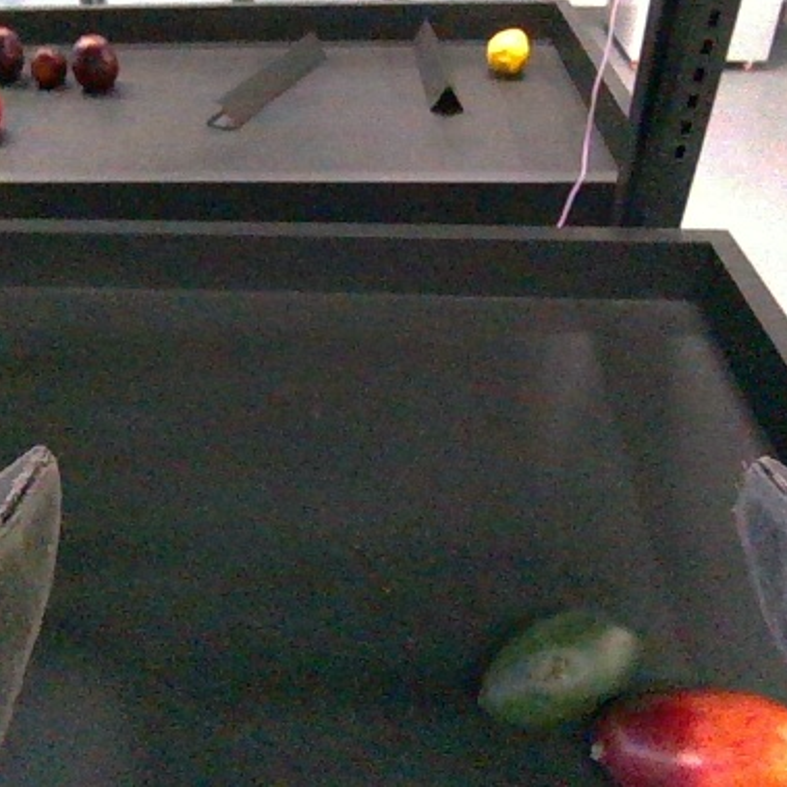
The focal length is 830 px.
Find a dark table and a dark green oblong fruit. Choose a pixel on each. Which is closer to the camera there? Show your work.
Dark table: at (351, 435), depth ≈ 68.2 cm
Dark green oblong fruit: at (559, 667), depth ≈ 45.9 cm
Compare the depths: 45.9 < 68.2
Closer: dark green oblong fruit
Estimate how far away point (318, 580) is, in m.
0.561
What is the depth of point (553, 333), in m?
0.795
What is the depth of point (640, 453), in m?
0.661
